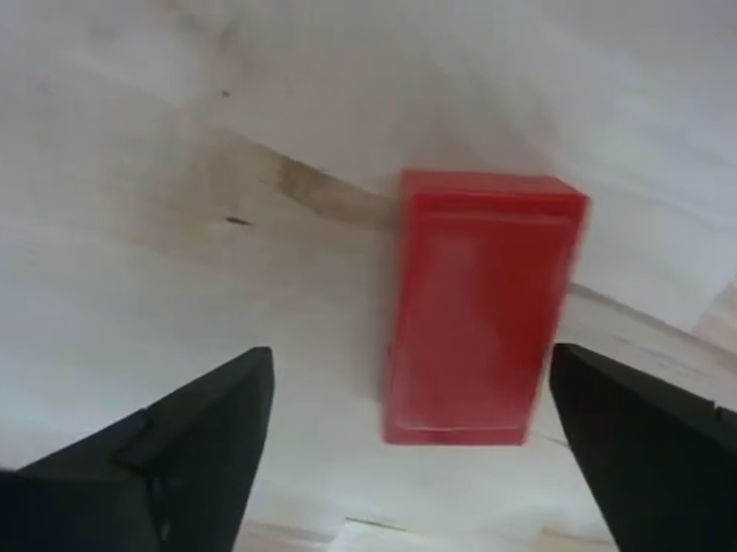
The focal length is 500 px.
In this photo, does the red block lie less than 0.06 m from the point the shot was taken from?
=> No.
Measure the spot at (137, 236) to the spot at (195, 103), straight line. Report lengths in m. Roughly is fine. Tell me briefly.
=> Going straight from the spot at (137, 236) to the spot at (195, 103) covers 0.03 m.
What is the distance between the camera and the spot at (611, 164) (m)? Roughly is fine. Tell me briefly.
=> The spot at (611, 164) has a depth from the camera of 0.11 m.
